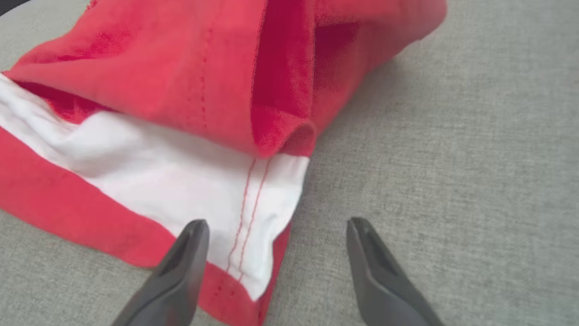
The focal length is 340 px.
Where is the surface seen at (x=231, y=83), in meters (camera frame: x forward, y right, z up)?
(0.078, -0.013, 0.018)

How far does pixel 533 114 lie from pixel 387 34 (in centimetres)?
6.5

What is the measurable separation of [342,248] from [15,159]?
5.51 inches

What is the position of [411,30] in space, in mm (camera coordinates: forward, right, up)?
(112, 39, 42)

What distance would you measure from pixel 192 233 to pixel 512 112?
122 millimetres

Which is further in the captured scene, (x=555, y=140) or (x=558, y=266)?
(x=555, y=140)

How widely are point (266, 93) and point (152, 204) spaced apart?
0.058m

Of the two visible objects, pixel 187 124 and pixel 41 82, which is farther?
pixel 41 82

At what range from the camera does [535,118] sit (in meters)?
0.127

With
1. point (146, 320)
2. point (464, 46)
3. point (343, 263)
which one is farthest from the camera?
point (464, 46)

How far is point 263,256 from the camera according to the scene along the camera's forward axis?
0.093 m

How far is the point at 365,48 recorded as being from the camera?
0.115 metres

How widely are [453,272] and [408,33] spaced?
7.5 centimetres

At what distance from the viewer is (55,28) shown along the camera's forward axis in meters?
0.341

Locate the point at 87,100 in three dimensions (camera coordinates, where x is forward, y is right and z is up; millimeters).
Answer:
(130, -79, 24)

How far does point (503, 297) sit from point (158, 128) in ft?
0.374

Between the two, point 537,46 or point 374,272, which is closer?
point 374,272

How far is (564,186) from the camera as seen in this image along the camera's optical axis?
0.110m

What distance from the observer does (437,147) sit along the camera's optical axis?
12.9 centimetres

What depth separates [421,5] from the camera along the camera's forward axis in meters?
0.104

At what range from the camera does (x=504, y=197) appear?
0.112 meters

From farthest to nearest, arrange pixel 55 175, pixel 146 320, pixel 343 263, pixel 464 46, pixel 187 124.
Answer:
1. pixel 464 46
2. pixel 55 175
3. pixel 343 263
4. pixel 187 124
5. pixel 146 320

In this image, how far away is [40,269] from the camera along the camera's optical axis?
0.145 meters
